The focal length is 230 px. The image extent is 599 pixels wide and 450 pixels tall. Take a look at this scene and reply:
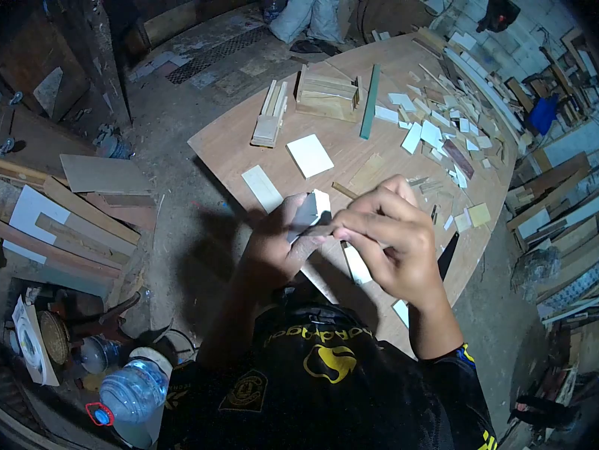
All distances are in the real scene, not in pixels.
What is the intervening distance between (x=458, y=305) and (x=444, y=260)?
1.195 m

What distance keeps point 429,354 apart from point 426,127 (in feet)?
3.339

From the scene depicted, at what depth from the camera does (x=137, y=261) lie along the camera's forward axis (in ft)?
4.322

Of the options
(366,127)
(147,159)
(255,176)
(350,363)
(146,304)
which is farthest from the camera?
(147,159)

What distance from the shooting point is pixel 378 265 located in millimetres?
197

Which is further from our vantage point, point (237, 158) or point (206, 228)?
point (206, 228)

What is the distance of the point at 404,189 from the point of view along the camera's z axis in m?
0.208

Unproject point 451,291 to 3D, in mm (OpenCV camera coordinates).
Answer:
(638, 268, 781)

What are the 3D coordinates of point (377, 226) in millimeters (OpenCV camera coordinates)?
(64, 1, 181)

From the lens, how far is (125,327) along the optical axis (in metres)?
1.138

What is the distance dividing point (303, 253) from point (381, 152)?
76.0cm

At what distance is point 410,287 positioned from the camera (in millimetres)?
187

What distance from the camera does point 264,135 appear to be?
0.750 meters

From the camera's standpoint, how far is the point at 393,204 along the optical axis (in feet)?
0.626

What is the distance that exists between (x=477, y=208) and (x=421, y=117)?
1.714 ft

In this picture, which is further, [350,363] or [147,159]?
[147,159]

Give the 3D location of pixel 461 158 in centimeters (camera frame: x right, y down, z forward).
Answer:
(80.5, -33.6, 90.5)

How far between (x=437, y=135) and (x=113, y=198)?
1.822 meters

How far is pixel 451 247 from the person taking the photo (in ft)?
2.670

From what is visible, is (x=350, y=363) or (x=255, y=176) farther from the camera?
(x=255, y=176)

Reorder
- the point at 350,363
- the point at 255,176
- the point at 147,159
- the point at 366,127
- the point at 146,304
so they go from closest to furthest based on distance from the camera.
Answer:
the point at 350,363
the point at 255,176
the point at 366,127
the point at 146,304
the point at 147,159

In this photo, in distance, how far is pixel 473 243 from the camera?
2.713ft

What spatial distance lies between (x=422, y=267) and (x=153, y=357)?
46.02 inches
